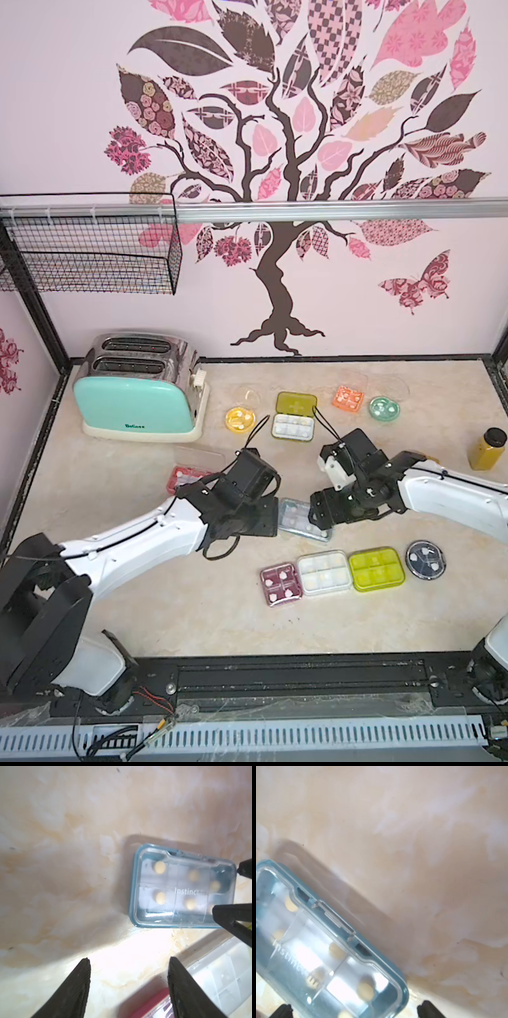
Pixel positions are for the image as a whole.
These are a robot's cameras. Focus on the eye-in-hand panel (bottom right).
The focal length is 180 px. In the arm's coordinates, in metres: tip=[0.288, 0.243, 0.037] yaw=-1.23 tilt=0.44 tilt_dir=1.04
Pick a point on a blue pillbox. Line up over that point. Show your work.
Blue pillbox: pixel (317, 957)
Where the gripper would land: (370, 987)
Offset right in the picture ≈ -0.040 m
Offset up in the picture ≈ 0.016 m
Picture right, in the arm's axes = (cos(yaw), sin(yaw)) = (cos(-1.23), sin(-1.23)) = (0.334, -0.942)
Picture up, in the arm's axes = (-sin(yaw), cos(yaw)) = (0.942, 0.334)
Move = offset right × picture right + offset up × picture up = -0.040 × (0.334, -0.942) + 0.016 × (0.942, 0.334) = (0.002, 0.043) m
Target = tip + move = (0.288, 0.243) + (0.002, 0.043) = (0.290, 0.286) m
Distance to move = √(0.002² + 0.043²) = 0.043 m
Lined up already (within 0.02 m)? 0.043 ≥ 0.02, so no
